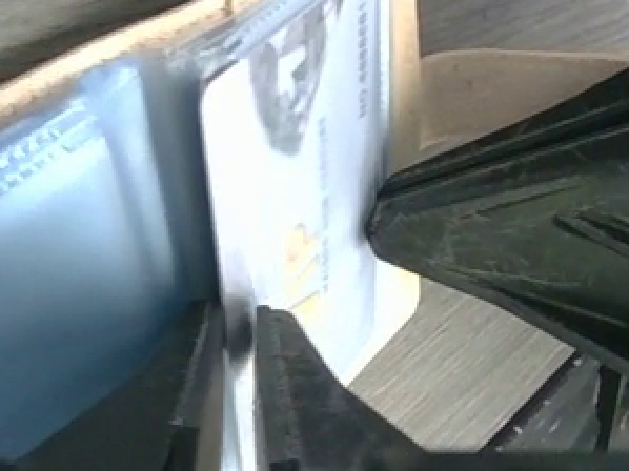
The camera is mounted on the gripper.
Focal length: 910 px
The depth at the point at 57,343 is 12cm.
With the point at 371,165 set to zero depth, the point at 407,301 sits at 3cm.
In the depth comparison of the point at 314,280 and the point at 5,457, the closer one is the point at 5,457.
Measured in 3D, the distance from the point at 468,198 to the point at 57,343 is 8cm.
Taking depth into account, the point at 371,165 and the point at 407,301 are 5cm apart.
Relative to the camera, the point at 200,106 sits at a depth of 13cm.
The z-distance from the camera to the point at 468,198 is 17cm.
